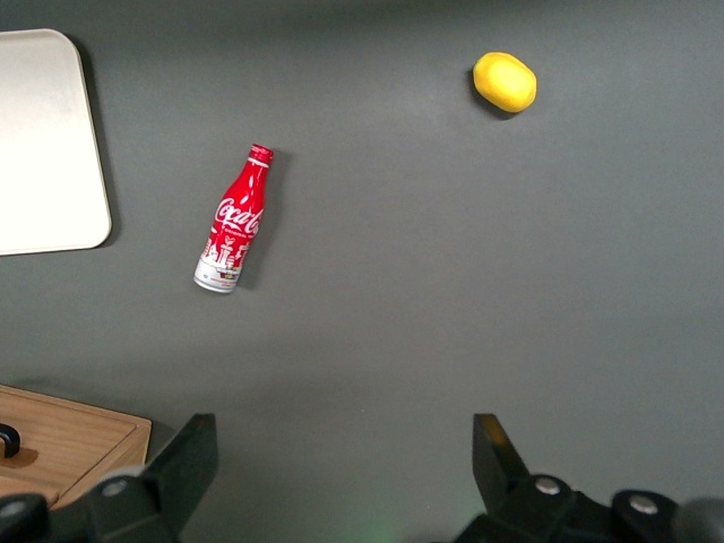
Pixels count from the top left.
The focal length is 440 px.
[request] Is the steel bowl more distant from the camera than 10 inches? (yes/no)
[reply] I can't answer that: there isn't a steel bowl in the photo.
[request] is there a yellow lemon here
(yes/no)
[reply] Yes.
[request] Point to a red cola bottle, then give the depth in inches.
[reply] (233,235), 21.4 inches
[request] Can you tell how far pixel (546,372) is from the camera? Measure in inches.
[reply] 24.8 inches.
